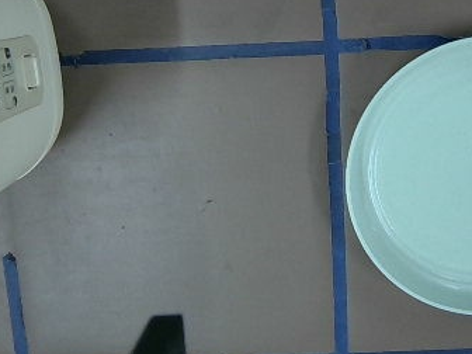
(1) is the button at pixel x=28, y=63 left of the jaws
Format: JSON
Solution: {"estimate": true}
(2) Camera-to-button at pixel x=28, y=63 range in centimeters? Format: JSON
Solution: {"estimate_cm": 39.1}
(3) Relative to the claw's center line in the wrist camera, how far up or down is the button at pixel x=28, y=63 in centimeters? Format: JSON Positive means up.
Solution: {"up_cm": 4.9}
